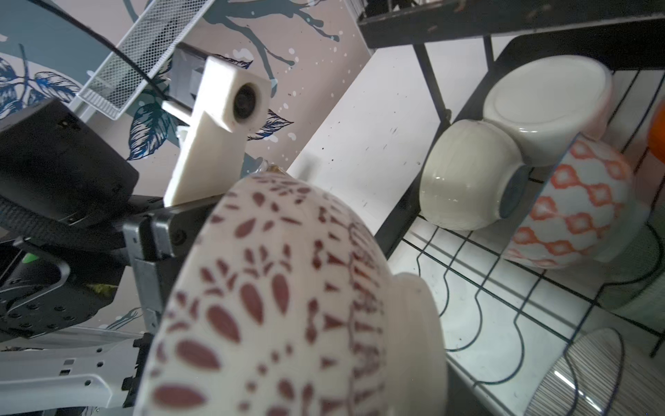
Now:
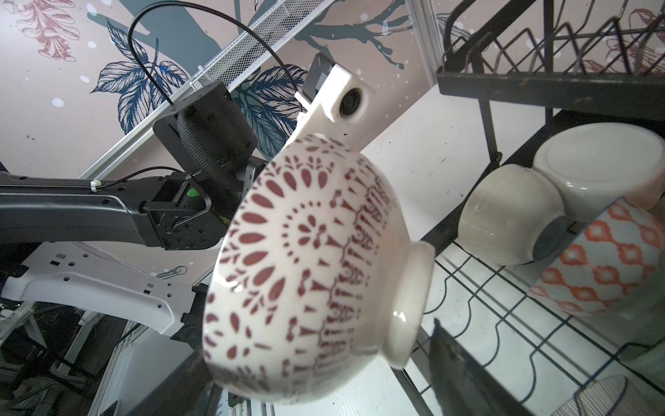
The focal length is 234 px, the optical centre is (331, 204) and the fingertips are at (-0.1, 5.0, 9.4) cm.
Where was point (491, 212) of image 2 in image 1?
[451, 177]
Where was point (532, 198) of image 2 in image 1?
[489, 153]
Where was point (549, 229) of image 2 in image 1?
[511, 183]
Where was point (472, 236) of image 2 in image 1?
[436, 207]
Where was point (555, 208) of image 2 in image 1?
[513, 159]
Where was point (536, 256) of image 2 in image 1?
[503, 213]
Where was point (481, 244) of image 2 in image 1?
[446, 213]
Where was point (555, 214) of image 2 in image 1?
[514, 165]
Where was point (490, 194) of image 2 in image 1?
[447, 157]
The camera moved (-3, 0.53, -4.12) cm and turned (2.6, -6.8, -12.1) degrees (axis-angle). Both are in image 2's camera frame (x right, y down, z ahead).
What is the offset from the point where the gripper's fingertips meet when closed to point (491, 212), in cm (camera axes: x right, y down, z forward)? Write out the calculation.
Same point in image 1: (451, 177)
Lens distortion: small
With the camera's turn undone = (451, 177) rotated by (-2.6, 6.8, 12.1) degrees = (490, 217)
Disparity in y = 217 - 212 = 5 px, too small to triangulate
Depth ~ 24.8 cm
Right of the camera = (x - centre x) * depth / focal length = (491 - 331) * 24.8 / 234 = 17.0 cm
Down from the camera = (y - centre y) * depth / focal length = (212 - 204) * 24.8 / 234 = 0.8 cm
From the fingertips = (right, down, depth) - fingertips = (17.0, 0.8, 24.8) - (-0.1, 5.0, 9.4) = (17.1, -4.2, 15.4) cm
Would closing now pinch that exact spot? no
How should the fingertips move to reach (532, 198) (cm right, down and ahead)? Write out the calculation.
Same point in image 1: (489, 153)
Lens distortion: small
With the camera's turn undone = (489, 153) rotated by (-2.6, 6.8, 12.1) degrees = (539, 200)
Disparity in x = 539 - 532 = 7 px, too small to triangulate
Depth ~ 23.5 cm
Right of the camera = (x - centre x) * depth / focal length = (532 - 331) * 23.5 / 234 = 20.2 cm
Down from the camera = (y - centre y) * depth / focal length = (198 - 204) * 23.5 / 234 = -0.6 cm
From the fingertips = (right, down, depth) - fingertips = (20.2, -0.6, 23.5) - (-0.1, 5.0, 9.4) = (20.3, -5.6, 14.1) cm
Would closing now pinch that exact spot? no
